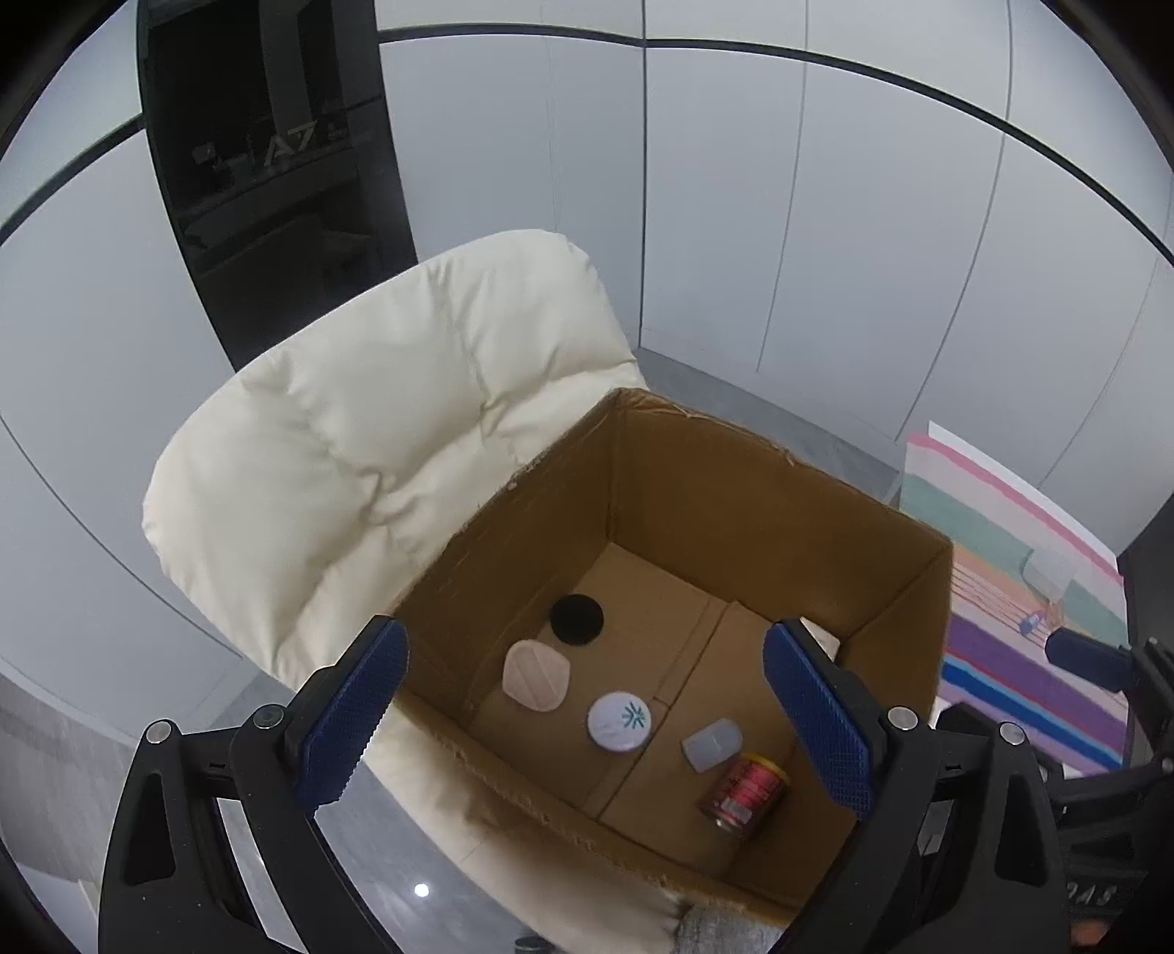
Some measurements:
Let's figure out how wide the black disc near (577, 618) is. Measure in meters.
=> About 0.054 m across.
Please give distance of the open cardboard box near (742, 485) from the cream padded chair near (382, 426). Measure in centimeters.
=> 30.3 cm
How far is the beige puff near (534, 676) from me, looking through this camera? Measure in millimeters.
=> 395 mm or so.
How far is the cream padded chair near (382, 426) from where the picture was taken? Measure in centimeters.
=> 35.9 cm, roughly.
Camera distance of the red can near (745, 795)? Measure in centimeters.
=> Its depth is about 28.7 cm.
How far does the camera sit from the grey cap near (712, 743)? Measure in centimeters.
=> Estimated at 34.5 cm.
